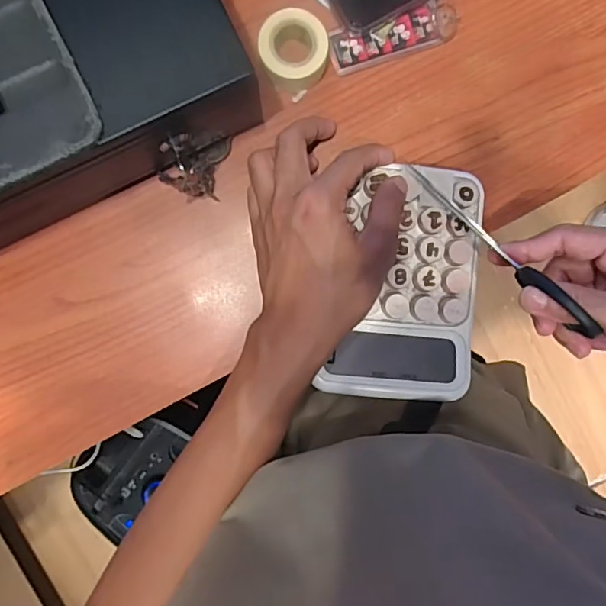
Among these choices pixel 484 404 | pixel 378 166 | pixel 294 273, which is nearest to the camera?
pixel 294 273

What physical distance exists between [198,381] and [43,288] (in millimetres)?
121

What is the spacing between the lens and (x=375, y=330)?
34.4cm

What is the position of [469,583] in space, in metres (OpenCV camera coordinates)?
(0.068, 0.114, 0.211)

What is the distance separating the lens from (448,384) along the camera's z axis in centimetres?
34.0

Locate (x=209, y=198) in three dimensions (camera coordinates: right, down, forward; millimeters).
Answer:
(-64, -72, 354)

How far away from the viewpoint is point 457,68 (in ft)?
1.172

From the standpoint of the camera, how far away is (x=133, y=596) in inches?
10.94

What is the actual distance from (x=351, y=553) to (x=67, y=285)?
0.249 m

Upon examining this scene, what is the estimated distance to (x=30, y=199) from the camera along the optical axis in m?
0.294

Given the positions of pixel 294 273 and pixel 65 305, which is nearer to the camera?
pixel 294 273

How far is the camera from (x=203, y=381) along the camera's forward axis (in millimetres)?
361

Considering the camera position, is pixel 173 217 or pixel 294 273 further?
pixel 173 217

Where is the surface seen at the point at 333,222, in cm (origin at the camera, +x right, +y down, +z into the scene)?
(1.7, -4.5, 28.7)

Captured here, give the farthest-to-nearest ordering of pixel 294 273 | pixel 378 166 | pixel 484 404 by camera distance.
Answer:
pixel 484 404, pixel 378 166, pixel 294 273

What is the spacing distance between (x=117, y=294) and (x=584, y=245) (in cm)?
29.7

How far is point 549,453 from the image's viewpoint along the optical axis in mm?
393

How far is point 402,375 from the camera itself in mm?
341

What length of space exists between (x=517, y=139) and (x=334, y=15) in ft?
0.505

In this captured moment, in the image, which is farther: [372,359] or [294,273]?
[372,359]

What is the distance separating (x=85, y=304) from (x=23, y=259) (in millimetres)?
50

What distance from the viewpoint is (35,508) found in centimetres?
124.6

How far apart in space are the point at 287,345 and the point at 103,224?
0.158 metres
